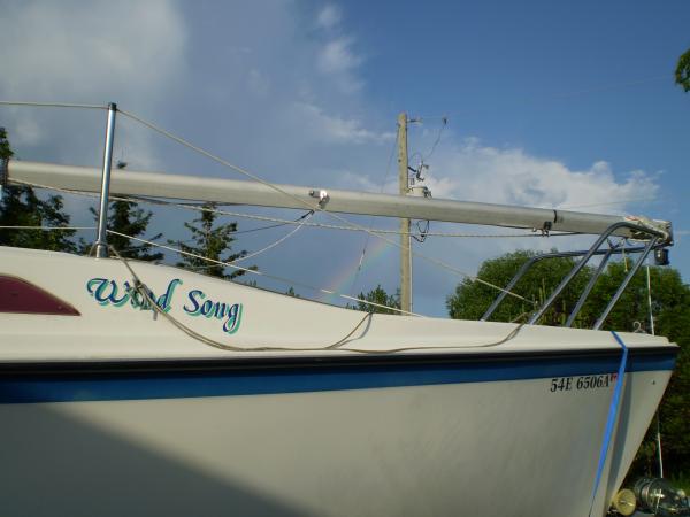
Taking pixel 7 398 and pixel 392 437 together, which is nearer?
pixel 7 398

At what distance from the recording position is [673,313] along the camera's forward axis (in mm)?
6855

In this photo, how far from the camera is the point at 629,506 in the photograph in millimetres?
3861

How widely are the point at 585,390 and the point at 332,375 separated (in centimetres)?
202

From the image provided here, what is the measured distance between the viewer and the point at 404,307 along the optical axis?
1002cm

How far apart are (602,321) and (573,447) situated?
1043 mm

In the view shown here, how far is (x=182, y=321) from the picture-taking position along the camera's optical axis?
2.40m

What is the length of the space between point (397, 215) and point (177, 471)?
2674mm

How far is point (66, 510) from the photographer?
1947 mm

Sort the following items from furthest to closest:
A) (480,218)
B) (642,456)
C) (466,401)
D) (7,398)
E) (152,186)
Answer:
(642,456) > (480,218) > (152,186) > (466,401) > (7,398)

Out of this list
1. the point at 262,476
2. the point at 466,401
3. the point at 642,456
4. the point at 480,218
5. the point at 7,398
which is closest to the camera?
the point at 7,398

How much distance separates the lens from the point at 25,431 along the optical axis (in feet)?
6.21

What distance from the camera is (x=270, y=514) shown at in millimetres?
2318

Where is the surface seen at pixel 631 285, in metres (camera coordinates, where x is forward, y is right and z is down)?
(7.14, 3.95, 0.37)

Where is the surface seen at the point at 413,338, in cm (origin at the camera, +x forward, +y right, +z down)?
(292, 39, 45)

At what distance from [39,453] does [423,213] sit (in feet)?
10.3

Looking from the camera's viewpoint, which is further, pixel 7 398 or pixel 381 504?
pixel 381 504

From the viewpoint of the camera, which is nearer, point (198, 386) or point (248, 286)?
point (198, 386)

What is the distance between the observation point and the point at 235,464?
2.23m

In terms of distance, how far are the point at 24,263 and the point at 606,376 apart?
361 centimetres

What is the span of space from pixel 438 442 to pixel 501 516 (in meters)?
0.83

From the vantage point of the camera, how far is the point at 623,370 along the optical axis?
3729 millimetres

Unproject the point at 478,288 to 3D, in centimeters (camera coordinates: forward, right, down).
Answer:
(2500, 646, 147)
